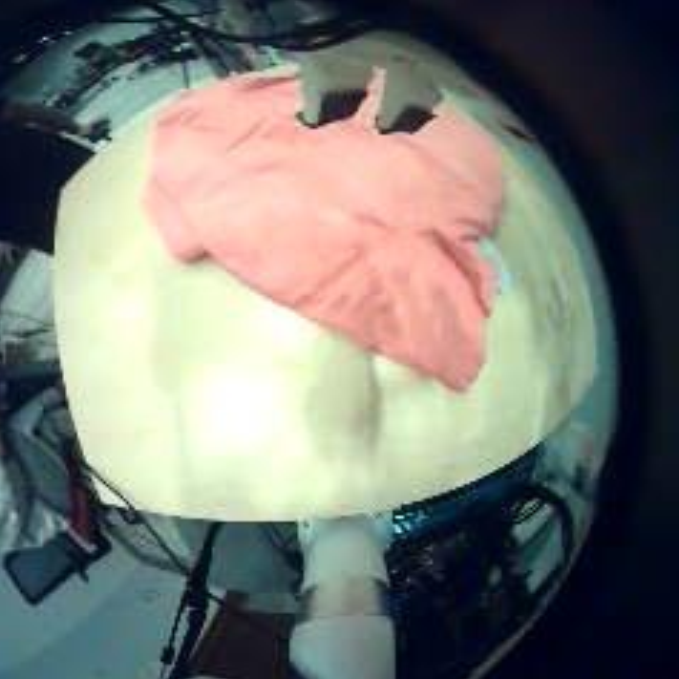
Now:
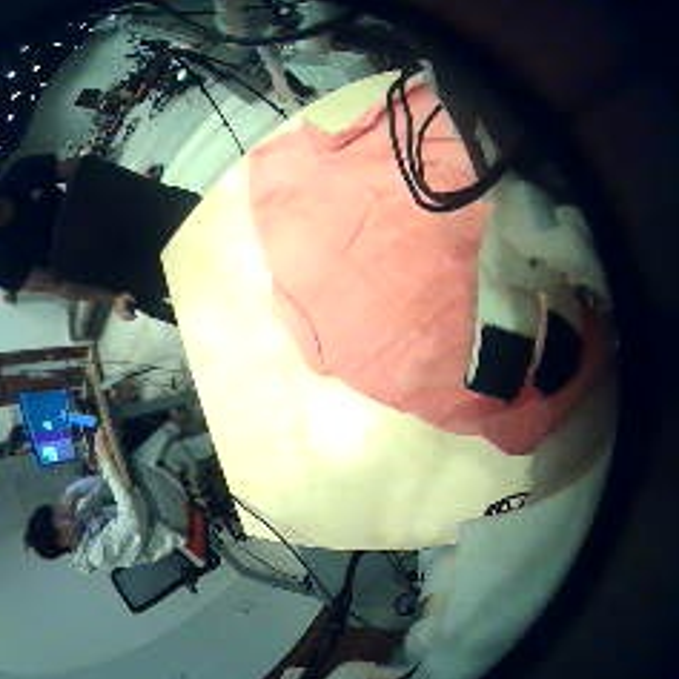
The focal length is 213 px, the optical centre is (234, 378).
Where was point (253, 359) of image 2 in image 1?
[114, 273]
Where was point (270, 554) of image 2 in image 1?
[169, 539]
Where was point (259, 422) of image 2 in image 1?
[111, 350]
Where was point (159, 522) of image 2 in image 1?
[37, 499]
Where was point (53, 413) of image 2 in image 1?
out of view
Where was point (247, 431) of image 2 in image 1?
[99, 363]
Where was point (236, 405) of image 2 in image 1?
[91, 331]
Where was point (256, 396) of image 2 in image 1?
[111, 317]
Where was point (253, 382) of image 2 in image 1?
[110, 300]
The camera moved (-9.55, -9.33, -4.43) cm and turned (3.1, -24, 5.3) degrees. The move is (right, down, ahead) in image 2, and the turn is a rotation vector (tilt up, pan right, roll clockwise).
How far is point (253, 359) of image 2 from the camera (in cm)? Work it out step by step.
In image 1: (114, 273)
Lens distortion: too large to triangulate
Estimated depth ≈ 37.2 cm
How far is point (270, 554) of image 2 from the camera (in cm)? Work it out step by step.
In image 1: (169, 539)
Lens distortion: too large to triangulate
Estimated depth ≈ 130.0 cm
